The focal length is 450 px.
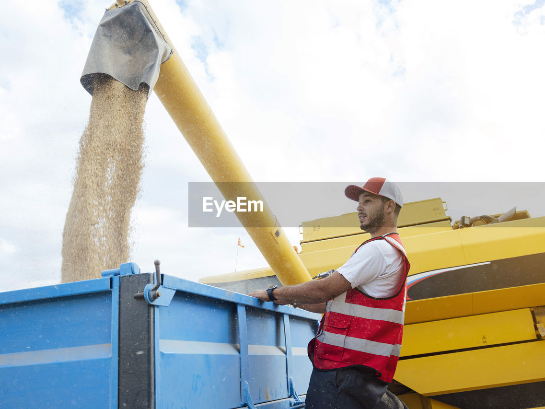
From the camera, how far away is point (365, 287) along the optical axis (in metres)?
2.22

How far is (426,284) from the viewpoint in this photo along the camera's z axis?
4.31 m

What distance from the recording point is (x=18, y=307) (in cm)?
175

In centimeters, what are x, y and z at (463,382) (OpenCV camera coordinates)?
(173, 161, 407)

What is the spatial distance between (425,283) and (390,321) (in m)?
2.35

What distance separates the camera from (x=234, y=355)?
2.18 metres

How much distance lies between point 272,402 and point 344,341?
70cm

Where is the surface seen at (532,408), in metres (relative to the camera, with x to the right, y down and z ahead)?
(2.32, 1.82, 3.99)

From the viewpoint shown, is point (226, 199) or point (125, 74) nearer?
point (125, 74)

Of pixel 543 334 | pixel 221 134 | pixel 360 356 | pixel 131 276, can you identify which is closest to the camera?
pixel 131 276

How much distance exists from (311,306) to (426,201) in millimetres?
2695

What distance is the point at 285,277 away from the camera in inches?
155

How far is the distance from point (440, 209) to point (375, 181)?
2.85 m

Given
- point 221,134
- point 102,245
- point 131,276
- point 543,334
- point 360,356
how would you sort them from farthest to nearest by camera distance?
point 543,334 → point 221,134 → point 102,245 → point 360,356 → point 131,276

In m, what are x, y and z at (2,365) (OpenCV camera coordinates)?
(-1.00, 0.60, 1.69)

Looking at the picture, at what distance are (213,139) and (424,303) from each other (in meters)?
2.60

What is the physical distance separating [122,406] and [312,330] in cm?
233

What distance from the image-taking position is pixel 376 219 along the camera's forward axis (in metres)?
2.49

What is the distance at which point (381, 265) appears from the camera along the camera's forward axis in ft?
7.15

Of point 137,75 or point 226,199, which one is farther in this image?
point 226,199

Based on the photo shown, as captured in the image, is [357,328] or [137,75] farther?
[137,75]

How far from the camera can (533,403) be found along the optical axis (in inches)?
158

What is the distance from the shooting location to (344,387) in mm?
2063
